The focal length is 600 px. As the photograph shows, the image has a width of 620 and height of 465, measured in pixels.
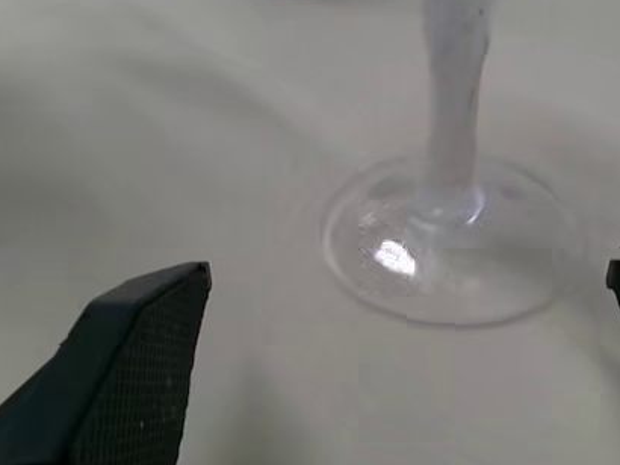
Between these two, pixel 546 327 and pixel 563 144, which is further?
pixel 563 144

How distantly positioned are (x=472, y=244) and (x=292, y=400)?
2.67 inches

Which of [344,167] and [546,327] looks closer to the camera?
[546,327]

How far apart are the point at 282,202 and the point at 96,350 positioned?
0.124m

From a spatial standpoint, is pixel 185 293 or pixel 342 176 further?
pixel 342 176

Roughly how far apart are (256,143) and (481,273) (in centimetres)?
9.9

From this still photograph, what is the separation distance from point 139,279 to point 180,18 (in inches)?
10.18

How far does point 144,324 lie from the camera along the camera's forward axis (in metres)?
0.075

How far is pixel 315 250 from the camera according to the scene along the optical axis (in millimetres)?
171

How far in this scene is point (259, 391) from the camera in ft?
0.433

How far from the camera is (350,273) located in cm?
16.3

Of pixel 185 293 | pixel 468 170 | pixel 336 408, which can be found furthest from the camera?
pixel 468 170

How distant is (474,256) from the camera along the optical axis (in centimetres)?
16.0

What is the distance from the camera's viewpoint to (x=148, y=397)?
7.5 centimetres

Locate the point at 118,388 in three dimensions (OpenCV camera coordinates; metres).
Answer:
(-0.021, 0.017, 0.067)

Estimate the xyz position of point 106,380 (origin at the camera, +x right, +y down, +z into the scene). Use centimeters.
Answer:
(-2.1, 1.6, 6.5)

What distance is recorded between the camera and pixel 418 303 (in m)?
0.151

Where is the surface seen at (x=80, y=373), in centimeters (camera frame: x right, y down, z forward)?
(-2.4, 1.5, 6.5)

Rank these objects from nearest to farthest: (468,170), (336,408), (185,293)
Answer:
(185,293) → (336,408) → (468,170)

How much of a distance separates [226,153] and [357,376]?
0.107 m

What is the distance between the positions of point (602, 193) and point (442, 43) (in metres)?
0.082

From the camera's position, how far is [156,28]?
0.312 m

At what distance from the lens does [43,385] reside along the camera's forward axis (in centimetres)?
6.5
